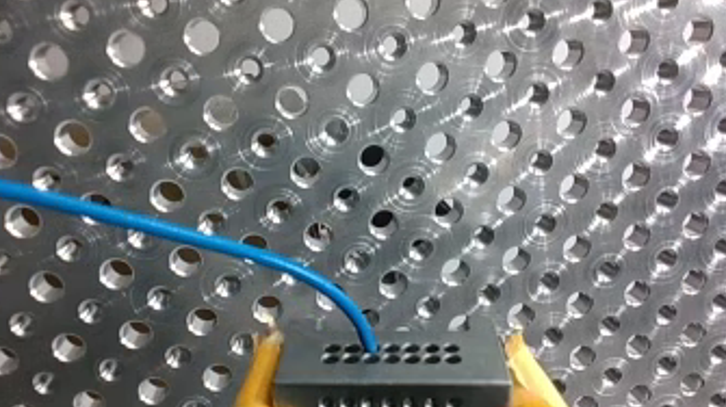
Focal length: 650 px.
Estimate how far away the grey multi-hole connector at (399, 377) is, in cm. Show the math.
Physical span ~ 4.0 cm
Edges: (276, 377), (508, 377)
Span in the image = 508 - 276 = 232 px
Distance = focal length * physical span / span in the image = 650 * 4.0 / 232 = 11.2 cm
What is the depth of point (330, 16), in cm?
17.6
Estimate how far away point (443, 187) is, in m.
0.197
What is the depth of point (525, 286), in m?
0.212
